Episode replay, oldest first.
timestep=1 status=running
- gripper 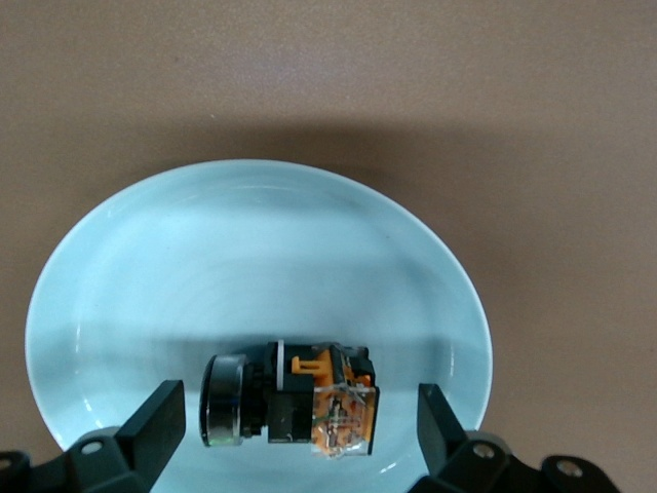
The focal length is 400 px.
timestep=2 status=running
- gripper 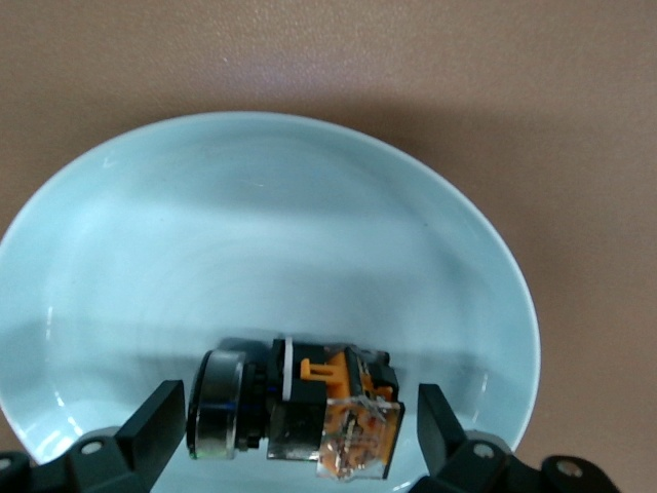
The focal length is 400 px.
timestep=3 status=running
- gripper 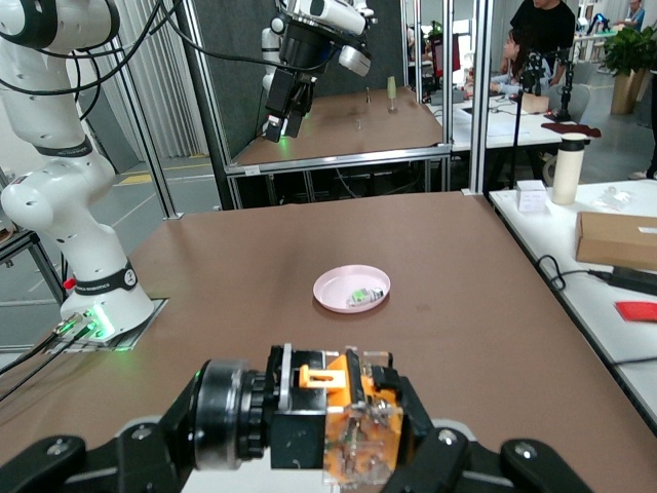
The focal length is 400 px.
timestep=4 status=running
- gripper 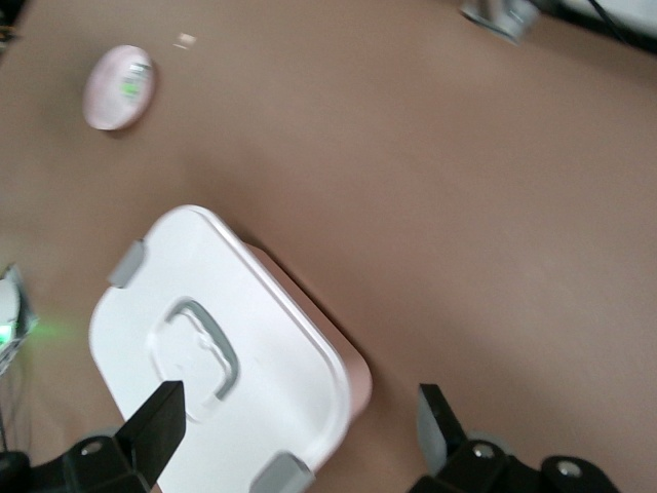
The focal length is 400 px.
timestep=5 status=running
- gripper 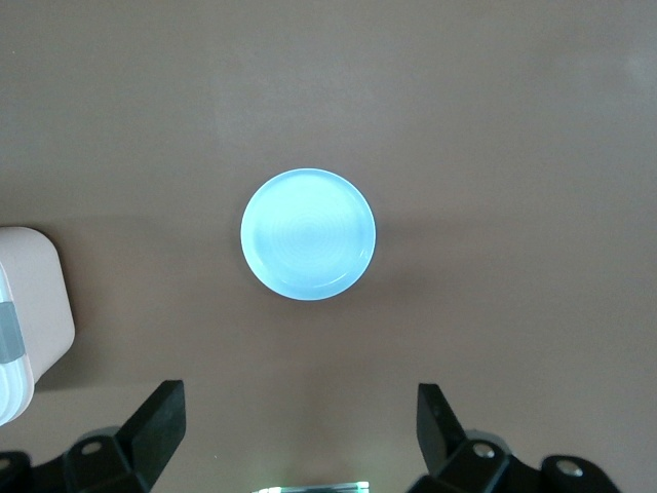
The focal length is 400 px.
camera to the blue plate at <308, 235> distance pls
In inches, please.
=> The depth at the blue plate at <308, 235> is 22.1 inches.
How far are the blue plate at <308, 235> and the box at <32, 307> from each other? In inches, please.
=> The distance from the blue plate at <308, 235> to the box at <32, 307> is 13.7 inches.
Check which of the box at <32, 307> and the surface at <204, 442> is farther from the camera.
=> Of the box at <32, 307> and the surface at <204, 442>, the more distant from the viewpoint is the surface at <204, 442>.
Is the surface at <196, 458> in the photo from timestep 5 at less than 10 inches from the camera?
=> Nope.
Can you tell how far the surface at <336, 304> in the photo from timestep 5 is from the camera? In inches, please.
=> The surface at <336, 304> in the photo from timestep 5 is at a depth of 23.2 inches.
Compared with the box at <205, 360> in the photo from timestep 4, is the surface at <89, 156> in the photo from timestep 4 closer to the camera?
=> Nope.
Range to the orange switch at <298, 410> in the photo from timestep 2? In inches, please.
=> The depth of the orange switch at <298, 410> in the photo from timestep 2 is 4.8 inches.
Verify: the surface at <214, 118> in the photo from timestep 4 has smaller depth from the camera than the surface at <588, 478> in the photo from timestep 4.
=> Nope.
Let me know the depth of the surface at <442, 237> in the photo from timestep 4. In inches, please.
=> From the lens, the surface at <442, 237> in the photo from timestep 4 is about 18.9 inches away.
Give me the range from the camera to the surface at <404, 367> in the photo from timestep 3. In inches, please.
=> The depth of the surface at <404, 367> in the photo from timestep 3 is 28.4 inches.
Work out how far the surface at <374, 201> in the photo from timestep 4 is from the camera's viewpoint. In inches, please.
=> Relative to the camera, the surface at <374, 201> in the photo from timestep 4 sits at a depth of 20.7 inches.
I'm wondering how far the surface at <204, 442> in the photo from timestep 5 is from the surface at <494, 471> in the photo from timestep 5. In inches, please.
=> The 3D distance between the surface at <494, 471> in the photo from timestep 5 and the surface at <204, 442> in the photo from timestep 5 comes to 25.4 inches.
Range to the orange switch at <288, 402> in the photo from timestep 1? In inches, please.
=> The orange switch at <288, 402> in the photo from timestep 1 has a depth from the camera of 5.8 inches.
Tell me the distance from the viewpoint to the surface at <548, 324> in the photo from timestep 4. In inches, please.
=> The surface at <548, 324> in the photo from timestep 4 sits 16.3 inches from the camera.
